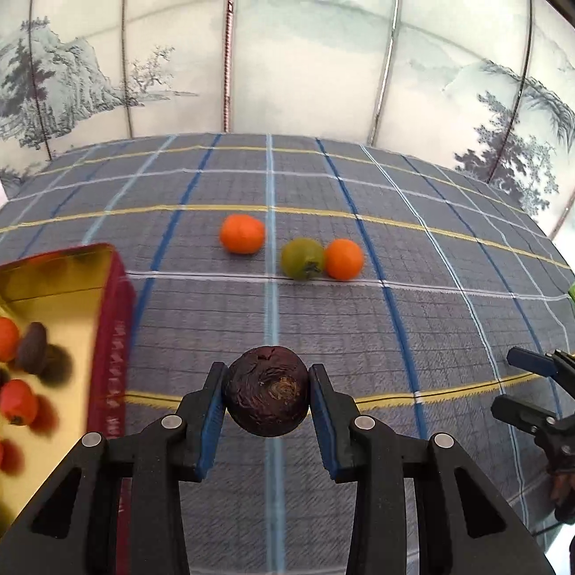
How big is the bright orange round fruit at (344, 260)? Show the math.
Physical size ≈ 3.6 cm
Opposite edges: (344, 238), (344, 280)
Size in the image = 280 − 238 = 42 px
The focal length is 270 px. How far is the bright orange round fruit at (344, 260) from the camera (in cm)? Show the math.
Depth = focal length × physical size ÷ size in the image = 270 × 3.6 ÷ 42 = 23.1 cm
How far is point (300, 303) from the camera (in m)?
0.21
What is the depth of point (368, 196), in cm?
34.6
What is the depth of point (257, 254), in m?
0.25
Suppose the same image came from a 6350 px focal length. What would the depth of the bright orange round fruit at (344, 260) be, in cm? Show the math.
Depth = focal length × physical size ÷ size in the image = 6350 × 3.6 ÷ 42 = 544.3 cm
